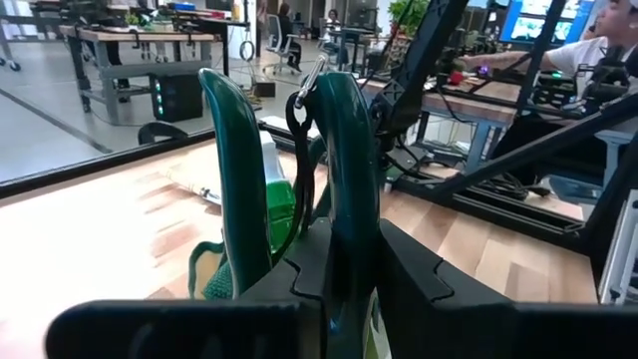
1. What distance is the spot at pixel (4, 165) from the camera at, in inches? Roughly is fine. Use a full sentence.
The distance from the camera to the spot at pixel (4, 165) is 91in.
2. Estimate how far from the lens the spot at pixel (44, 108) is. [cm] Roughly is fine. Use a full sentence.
Along the camera's viewing axis, the spot at pixel (44, 108) is 346cm out.
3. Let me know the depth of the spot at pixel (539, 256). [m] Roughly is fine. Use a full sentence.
Looking through the camera, the spot at pixel (539, 256) is about 0.45m away.
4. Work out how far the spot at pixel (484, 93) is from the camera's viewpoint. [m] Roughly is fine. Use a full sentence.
From the lens, the spot at pixel (484, 93) is about 1.54m away.
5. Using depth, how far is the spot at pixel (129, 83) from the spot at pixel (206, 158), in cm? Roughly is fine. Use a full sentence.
The spot at pixel (206, 158) lies at a distance from the spot at pixel (129, 83) of about 356cm.
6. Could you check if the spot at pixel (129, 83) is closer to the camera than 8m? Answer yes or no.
yes
